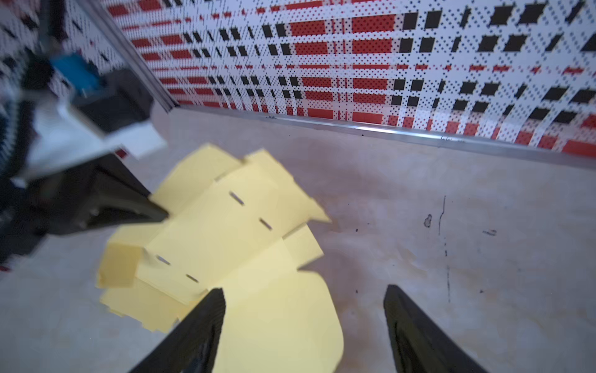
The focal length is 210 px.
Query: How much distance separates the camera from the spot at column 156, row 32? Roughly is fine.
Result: 51 cm.
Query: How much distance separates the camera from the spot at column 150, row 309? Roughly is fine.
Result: 27 cm.
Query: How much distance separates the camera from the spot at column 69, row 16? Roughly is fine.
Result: 47 cm.
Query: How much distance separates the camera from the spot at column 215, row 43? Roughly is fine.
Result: 48 cm.
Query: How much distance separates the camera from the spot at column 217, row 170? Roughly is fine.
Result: 20 cm.
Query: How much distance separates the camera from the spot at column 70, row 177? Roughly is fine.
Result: 15 cm.
